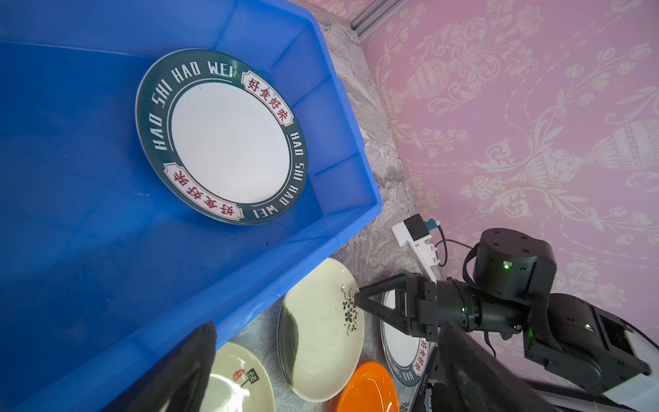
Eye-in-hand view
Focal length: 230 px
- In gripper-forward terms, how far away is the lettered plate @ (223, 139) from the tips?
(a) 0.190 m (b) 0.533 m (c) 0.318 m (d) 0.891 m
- a
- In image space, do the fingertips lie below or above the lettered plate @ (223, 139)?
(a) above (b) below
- b
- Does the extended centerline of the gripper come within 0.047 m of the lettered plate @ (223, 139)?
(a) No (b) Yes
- a
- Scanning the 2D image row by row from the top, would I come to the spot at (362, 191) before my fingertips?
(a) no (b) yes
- b
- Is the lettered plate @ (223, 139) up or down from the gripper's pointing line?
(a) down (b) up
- b
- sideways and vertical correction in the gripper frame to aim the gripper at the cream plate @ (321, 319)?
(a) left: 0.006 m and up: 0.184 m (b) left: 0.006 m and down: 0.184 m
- b
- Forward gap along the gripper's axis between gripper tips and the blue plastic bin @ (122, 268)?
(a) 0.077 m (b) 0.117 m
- a
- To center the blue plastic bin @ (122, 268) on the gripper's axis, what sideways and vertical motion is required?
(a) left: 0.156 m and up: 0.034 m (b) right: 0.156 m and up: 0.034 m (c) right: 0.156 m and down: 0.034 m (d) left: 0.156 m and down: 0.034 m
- d
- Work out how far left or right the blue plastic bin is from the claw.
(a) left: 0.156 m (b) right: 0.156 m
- a
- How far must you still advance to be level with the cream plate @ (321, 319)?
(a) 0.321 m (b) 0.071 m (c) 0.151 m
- c
